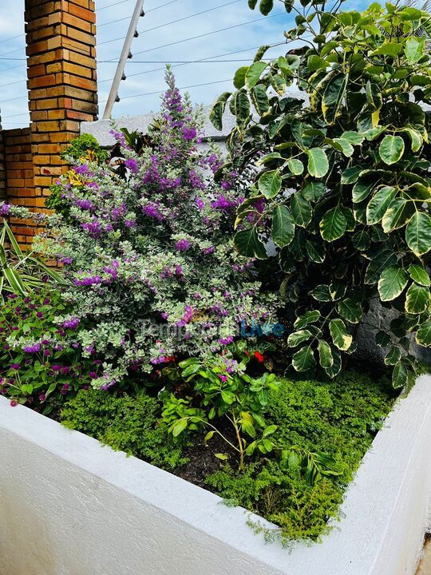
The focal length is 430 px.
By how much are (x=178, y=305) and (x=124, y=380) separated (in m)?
0.43

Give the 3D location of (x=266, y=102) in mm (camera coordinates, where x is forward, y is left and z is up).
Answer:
(1544, -185, 665)

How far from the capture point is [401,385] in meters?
1.64

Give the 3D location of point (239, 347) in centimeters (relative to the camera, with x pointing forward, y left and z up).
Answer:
(168, -9, -24)

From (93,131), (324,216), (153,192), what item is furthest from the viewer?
(93,131)

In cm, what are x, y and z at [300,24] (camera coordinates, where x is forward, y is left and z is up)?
(173, -34, 106)

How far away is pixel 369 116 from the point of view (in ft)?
4.75

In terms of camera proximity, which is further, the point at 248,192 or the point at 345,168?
the point at 248,192

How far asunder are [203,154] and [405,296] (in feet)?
3.41

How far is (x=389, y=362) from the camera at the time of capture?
1.61 metres

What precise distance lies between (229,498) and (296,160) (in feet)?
3.28

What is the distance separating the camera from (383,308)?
2195mm

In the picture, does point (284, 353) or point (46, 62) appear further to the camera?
point (46, 62)

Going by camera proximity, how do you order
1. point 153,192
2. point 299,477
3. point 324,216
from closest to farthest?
1. point 299,477
2. point 324,216
3. point 153,192

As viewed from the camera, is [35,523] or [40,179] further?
[40,179]

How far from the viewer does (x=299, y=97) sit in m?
2.27

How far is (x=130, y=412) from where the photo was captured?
5.09 ft

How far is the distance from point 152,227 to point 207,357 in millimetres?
685

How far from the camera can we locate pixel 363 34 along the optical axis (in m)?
1.48

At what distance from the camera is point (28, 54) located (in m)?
3.49

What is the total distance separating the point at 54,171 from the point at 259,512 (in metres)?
3.14

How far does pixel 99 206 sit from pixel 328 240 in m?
1.01

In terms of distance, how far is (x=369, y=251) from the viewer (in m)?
1.57
